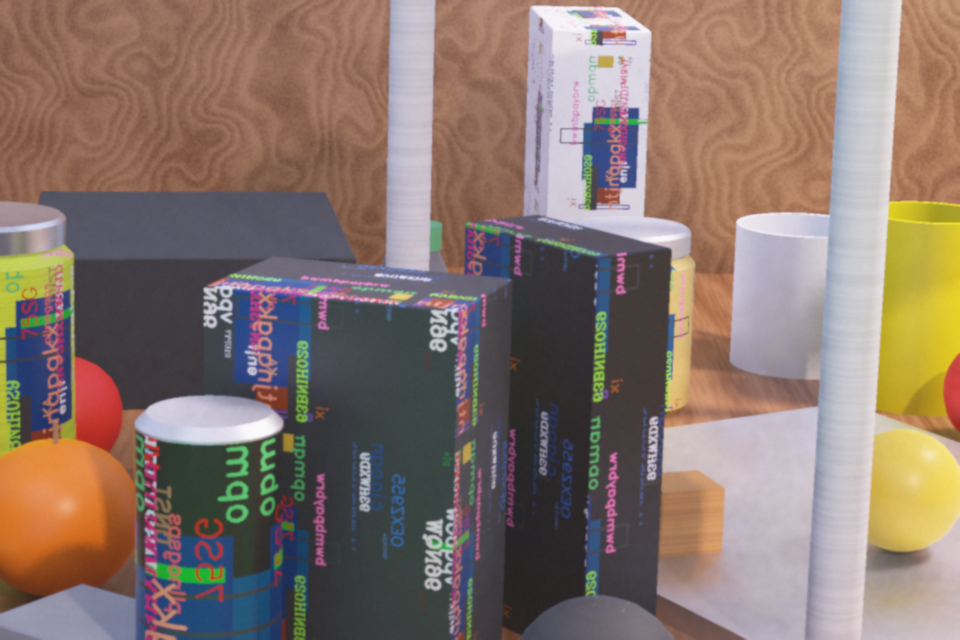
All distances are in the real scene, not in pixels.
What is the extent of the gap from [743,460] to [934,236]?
21.3cm

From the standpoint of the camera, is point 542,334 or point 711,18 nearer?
point 542,334

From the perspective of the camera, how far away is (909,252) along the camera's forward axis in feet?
4.570

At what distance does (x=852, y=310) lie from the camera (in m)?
0.910

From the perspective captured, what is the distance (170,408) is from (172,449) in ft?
0.094

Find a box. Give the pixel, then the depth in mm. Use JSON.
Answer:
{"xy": [580, 410], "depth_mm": 979}

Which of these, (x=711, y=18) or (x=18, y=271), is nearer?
(x=18, y=271)

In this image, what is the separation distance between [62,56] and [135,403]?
18.67 inches

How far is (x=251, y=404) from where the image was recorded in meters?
0.872

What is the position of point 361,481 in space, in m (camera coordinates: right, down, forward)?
(-0.044, 0.060, 0.890)

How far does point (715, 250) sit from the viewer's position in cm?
180.4

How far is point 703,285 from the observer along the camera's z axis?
1764mm

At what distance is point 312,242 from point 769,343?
0.295m

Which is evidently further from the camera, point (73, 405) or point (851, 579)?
point (73, 405)

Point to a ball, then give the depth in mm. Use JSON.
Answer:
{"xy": [911, 491], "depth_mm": 1089}

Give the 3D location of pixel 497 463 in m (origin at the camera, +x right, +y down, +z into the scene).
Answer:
(0.007, 0.055, 0.927)

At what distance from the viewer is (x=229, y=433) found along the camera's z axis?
2.753ft

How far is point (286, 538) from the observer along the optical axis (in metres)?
0.905

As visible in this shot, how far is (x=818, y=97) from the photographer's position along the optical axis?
1.779 meters
